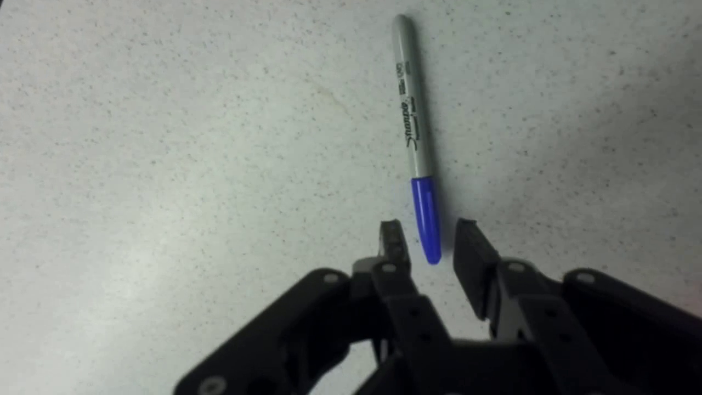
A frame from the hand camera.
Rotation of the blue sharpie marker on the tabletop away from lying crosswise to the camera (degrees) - 80 deg
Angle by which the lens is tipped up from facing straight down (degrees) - 18 deg
